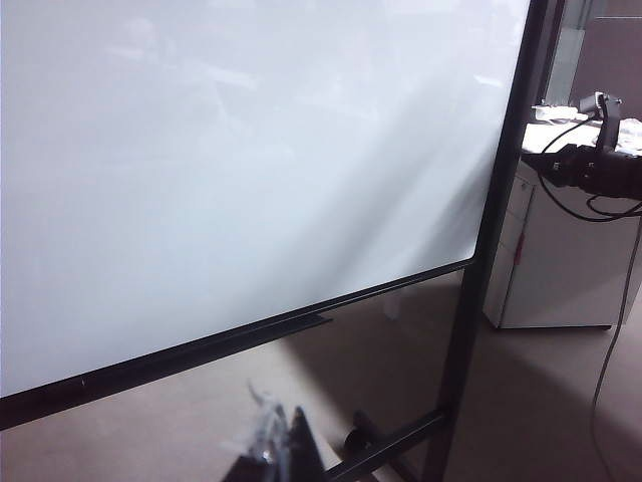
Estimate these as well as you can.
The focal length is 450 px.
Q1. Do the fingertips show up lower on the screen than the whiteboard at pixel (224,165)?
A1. Yes.

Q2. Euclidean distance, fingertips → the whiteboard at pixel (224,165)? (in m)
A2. Roughly 0.383 m.

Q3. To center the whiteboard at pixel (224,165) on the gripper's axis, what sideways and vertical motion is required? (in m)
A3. Left 0.098 m; down 0.072 m.

